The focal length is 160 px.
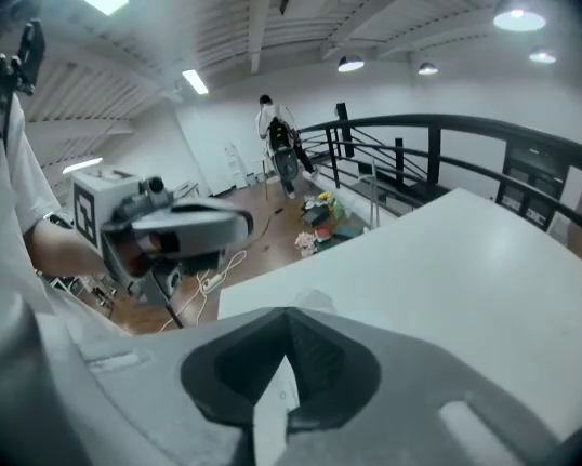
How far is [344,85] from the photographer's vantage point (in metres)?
3.446

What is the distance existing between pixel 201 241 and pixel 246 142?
4618mm

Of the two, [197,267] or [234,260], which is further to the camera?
[234,260]

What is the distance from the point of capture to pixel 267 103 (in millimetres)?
1950

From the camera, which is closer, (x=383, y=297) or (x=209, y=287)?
(x=383, y=297)

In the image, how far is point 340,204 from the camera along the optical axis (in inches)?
73.08

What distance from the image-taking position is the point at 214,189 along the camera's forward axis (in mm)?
4117

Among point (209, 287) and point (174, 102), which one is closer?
point (209, 287)

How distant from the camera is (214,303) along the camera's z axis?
4.446 feet

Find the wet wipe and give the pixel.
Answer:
(268,425)

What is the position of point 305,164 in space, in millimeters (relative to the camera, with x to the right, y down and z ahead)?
(264, -1207, 2754)

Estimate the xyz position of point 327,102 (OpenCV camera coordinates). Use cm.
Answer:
(101.0, -354.4, 365.5)

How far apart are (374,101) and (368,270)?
5735mm

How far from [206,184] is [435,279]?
15.764 ft

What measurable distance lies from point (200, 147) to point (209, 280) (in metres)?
3.635

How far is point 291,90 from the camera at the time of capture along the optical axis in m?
3.389

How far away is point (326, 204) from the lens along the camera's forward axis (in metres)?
2.151

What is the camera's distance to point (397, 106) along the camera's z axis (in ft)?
12.582
